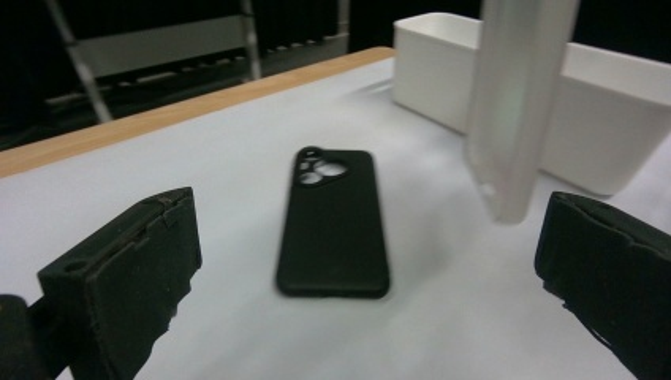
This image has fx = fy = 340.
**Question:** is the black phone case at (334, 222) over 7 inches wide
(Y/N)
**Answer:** N.

